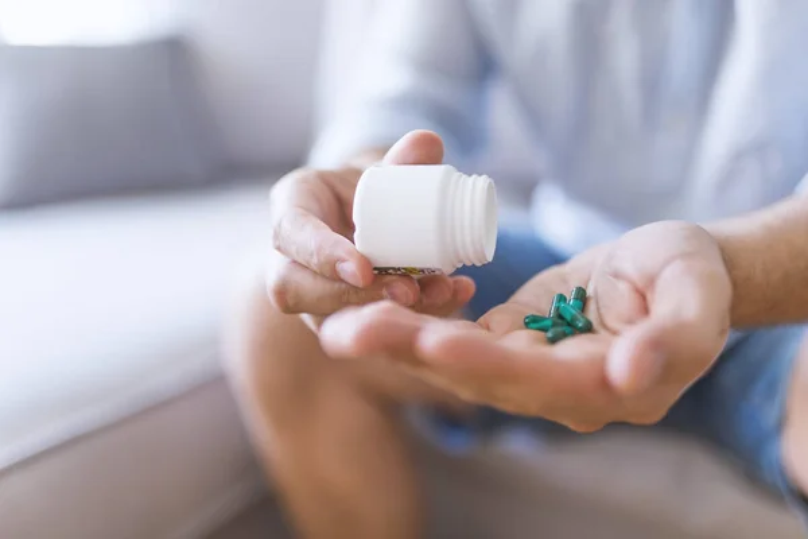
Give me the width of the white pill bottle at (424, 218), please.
5.2 cm

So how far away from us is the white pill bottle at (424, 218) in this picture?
62.4 cm

